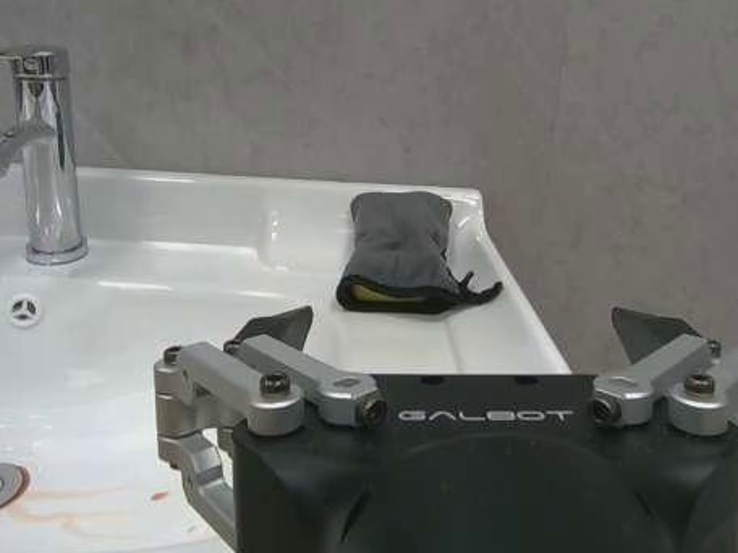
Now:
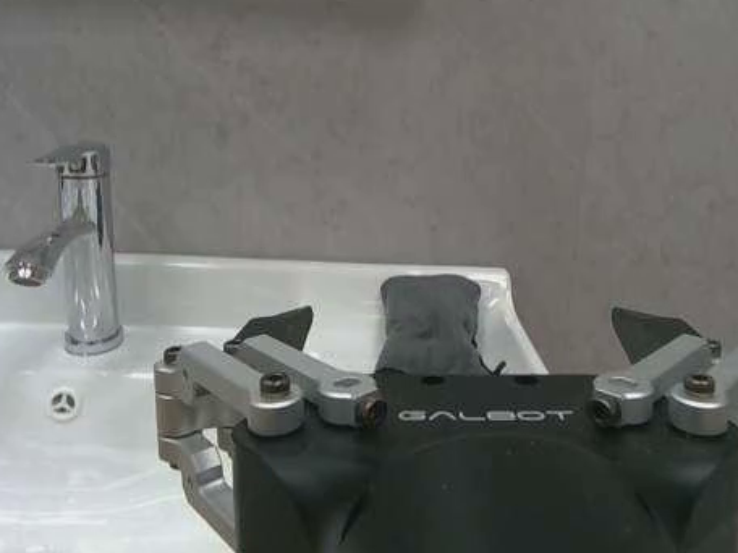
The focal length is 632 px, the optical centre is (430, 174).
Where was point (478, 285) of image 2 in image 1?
[450, 203]
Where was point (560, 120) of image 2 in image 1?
[537, 39]
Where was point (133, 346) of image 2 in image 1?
[97, 257]
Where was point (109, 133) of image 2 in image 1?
[68, 40]
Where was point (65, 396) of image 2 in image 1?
[26, 303]
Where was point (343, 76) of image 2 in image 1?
out of view
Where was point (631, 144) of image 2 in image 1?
[609, 66]
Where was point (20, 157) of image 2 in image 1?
out of view
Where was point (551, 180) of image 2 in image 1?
[526, 101]
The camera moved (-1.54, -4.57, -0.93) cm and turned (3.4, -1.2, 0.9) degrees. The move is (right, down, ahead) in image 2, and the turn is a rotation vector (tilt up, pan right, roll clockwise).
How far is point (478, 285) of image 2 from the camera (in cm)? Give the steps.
In image 1: (450, 203)
Lens distortion: small
Corrected for the turn = (450, 203) rotated by (-3.4, 1.2, -0.9) degrees = (464, 240)
Disparity in y = 240 - 285 = -45 px
Pixels from centre = 240 - 174 = 66 px
Depth = (focal length * move down - pixels from centre * move ahead) / disparity = (632 * (-4.57) - 66 * (-0.93)) / (-45) = (-2888.24 - (-61.38)) / (-45) = -2826.86 / (-45) = 62.8 cm
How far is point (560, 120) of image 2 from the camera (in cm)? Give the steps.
In image 1: (537, 39)
Lens distortion: small
Corrected for the turn = (537, 39) rotated by (-3.4, 1.2, -0.9) degrees = (548, 76)
Disparity in y = 76 - 120 = -44 px
Pixels from centre = 76 - 174 = -98 px
Depth = (focal length * move down - pixels from centre * move ahead) / disparity = (632 * (-4.57) - (-98) * (-0.93)) / (-44) = (-2888.24 - 91.14) / (-44) = -2979.38 / (-44) = 67.7 cm
